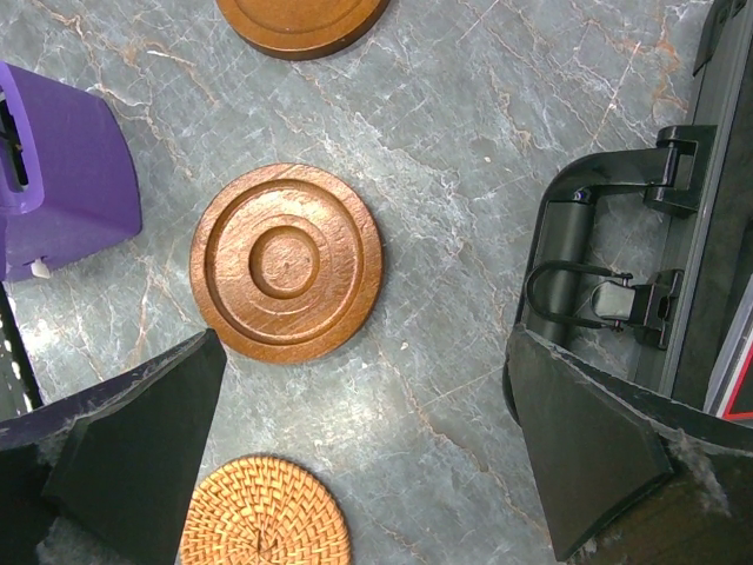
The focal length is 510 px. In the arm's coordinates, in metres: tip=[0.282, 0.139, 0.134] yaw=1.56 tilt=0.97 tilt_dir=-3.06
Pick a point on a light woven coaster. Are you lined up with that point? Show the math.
Light woven coaster: at (266, 520)
Going straight down, the gripper lands at: (400, 332)
Gap right in the image ≈ -0.073 m
Gap up in the image ≈ -0.103 m
Image right, in the arm's axes = (cos(yaw), sin(yaw)) = (cos(1.56), sin(1.56)) = (0.011, 1.000)
Image up, in the arm's axes = (-sin(yaw), cos(yaw)) = (-1.000, 0.011)
Move = gap right * image right + gap up * image up = -0.073 * (0.011, 1.000) + (-0.103) * (-1.000, 0.011) = (0.102, -0.074) m
Goal = tip + move = (0.282, 0.139) + (0.102, -0.074) = (0.384, 0.065) m
Length of the move = sqrt(0.102^2 + (-0.074)^2) = 0.126 m
Lined up (within 0.02 m)? 0.126 >= 0.02, so no
